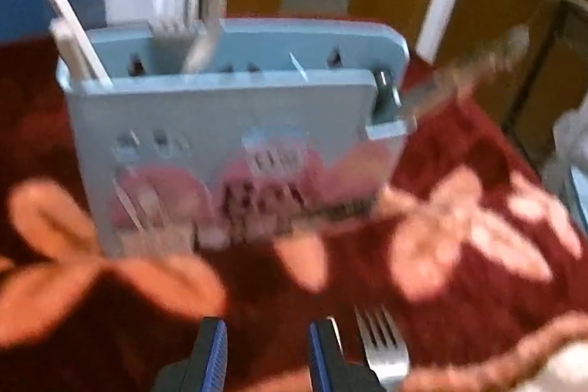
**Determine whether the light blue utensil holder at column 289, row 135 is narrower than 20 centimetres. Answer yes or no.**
Yes

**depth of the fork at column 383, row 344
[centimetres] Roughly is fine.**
Somewhere near 21 centimetres.

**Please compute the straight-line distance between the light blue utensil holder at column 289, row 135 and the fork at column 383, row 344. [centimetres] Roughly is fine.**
approx 12 centimetres

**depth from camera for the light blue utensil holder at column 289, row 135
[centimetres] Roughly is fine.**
Around 20 centimetres.

